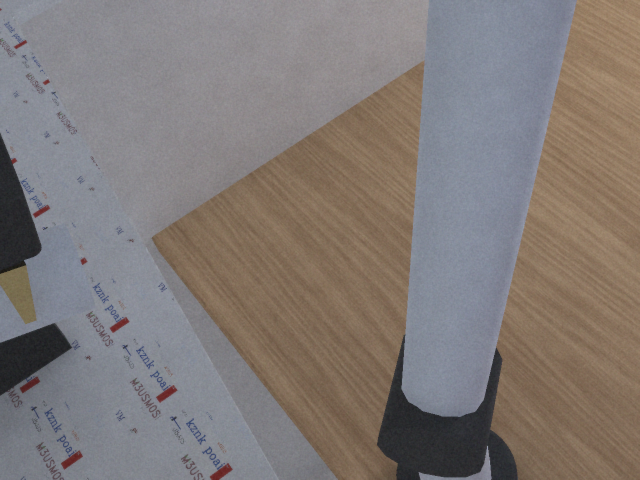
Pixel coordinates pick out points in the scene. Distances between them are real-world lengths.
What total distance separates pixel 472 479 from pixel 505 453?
0.064 metres

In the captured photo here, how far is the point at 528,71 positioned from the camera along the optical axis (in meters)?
0.378

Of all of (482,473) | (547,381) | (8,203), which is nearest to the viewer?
(8,203)

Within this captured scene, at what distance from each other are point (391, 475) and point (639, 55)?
0.588 meters

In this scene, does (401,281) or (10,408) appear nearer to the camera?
(401,281)

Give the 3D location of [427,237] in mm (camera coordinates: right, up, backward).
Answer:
(57, 1, -490)

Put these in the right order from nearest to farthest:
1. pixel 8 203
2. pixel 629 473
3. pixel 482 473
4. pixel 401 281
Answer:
pixel 8 203 → pixel 482 473 → pixel 629 473 → pixel 401 281

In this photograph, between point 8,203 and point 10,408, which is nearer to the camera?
point 8,203

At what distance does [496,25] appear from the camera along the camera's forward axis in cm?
35.8

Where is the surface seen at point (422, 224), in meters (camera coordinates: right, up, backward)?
(0.054, 0.008, -0.487)

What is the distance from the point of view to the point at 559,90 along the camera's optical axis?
3.548 ft

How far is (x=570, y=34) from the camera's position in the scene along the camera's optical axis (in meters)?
1.135

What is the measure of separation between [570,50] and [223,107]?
1.403 ft

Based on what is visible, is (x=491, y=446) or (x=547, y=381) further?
(x=547, y=381)

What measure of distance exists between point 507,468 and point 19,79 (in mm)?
2085

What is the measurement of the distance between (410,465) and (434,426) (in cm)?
6.9

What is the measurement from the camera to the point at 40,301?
0.672 meters

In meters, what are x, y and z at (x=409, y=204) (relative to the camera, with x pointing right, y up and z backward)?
(0.098, 0.039, -1.022)

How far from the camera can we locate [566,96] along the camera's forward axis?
1073 millimetres

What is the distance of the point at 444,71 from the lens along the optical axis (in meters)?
0.392

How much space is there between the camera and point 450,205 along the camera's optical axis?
17.91 inches

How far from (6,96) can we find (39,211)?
46.8cm

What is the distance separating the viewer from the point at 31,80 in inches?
98.49
